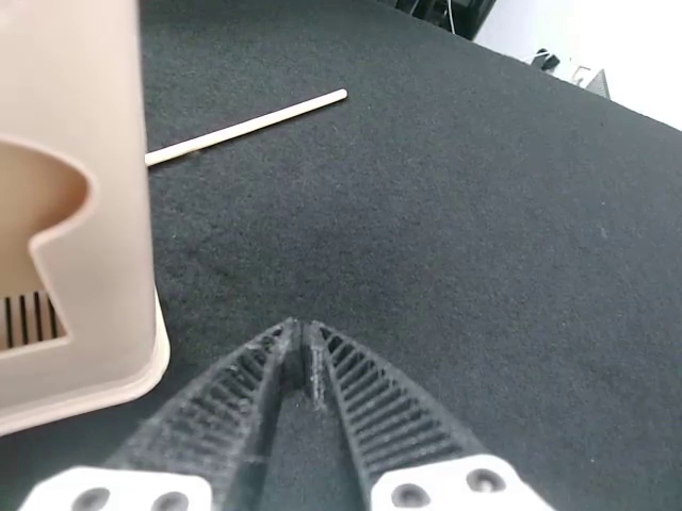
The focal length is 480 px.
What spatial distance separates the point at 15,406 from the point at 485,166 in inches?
10.32

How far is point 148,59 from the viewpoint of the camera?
11.17 inches

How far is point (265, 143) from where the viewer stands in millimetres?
264

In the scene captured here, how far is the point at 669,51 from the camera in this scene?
861 mm

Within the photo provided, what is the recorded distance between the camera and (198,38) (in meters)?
0.30

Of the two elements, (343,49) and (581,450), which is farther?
(343,49)

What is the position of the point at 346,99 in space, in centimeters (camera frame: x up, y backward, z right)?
(9.4, -30.5, 0.7)

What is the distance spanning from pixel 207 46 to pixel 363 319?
0.20m

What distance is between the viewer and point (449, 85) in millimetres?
344

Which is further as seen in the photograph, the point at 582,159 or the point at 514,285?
the point at 582,159

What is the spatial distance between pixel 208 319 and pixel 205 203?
6.1 cm

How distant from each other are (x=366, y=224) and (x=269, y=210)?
0.163ft

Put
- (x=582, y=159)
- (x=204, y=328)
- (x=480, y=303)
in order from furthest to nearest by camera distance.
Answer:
(x=582, y=159)
(x=480, y=303)
(x=204, y=328)

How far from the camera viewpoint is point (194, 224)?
22.4cm

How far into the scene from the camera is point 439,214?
0.866 ft

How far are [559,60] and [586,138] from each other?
1.03 metres

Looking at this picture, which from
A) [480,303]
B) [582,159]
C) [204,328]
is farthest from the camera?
[582,159]

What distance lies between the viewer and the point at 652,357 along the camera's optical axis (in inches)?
9.48

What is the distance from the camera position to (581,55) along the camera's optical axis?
3.710ft

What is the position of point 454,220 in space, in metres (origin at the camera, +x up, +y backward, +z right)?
(0.015, -0.263, 0.065)

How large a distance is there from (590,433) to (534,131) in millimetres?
206

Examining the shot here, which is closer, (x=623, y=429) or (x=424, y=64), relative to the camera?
(x=623, y=429)

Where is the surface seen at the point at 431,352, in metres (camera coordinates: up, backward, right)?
(-0.046, -0.213, 0.042)
